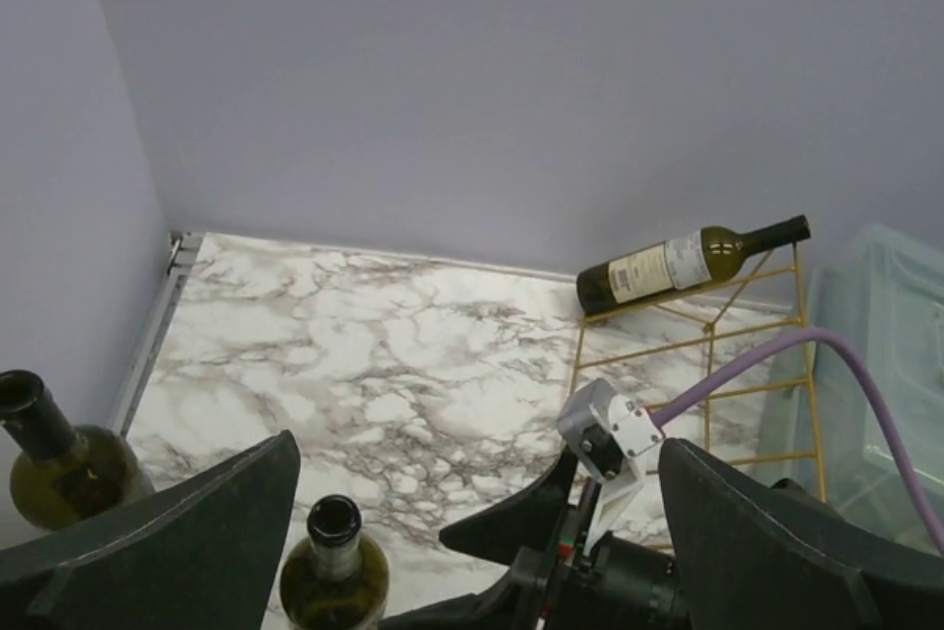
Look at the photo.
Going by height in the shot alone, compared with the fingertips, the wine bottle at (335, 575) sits lower.
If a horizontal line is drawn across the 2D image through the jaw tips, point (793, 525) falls below it.
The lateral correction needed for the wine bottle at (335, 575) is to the left.
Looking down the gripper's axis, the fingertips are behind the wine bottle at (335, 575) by 6 cm.
